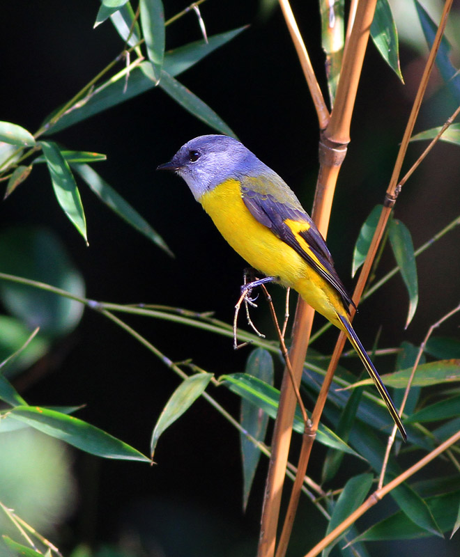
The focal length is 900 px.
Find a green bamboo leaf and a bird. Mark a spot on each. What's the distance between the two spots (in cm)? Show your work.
Green bamboo leaf: at (254, 419), depth ≈ 43.7 cm
Bird: at (270, 230), depth ≈ 40.2 cm
Gap across the image ≈ 9.0 cm
Depth gap = 43.7 - 40.2 = 3.5 cm
Distance = √(gap across the image² + depth gap²) = √(9.0² + 3.5²) = 9.7 cm
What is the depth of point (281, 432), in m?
0.362
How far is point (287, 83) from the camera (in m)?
0.562
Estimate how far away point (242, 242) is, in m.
0.398
